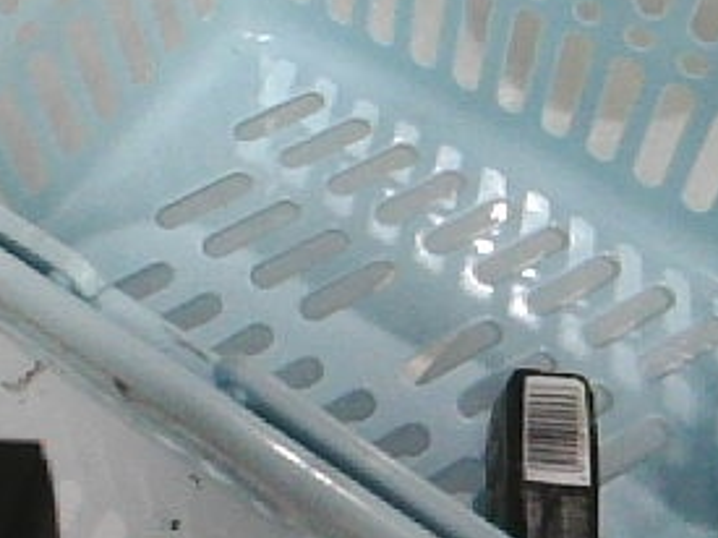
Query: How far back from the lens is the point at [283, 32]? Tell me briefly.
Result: Maybe 50.4 cm.
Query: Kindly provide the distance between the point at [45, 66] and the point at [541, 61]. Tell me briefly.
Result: Looks like 16.6 cm.
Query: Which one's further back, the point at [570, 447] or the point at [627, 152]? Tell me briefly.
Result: The point at [627, 152].
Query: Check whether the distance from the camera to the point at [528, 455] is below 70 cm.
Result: yes
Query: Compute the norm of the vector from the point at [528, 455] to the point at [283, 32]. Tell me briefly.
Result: About 21.2 cm, straight-line.
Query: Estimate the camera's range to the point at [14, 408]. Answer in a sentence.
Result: It's 44.3 cm away.
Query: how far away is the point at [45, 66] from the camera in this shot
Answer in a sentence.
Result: I'd say 42.1 cm.
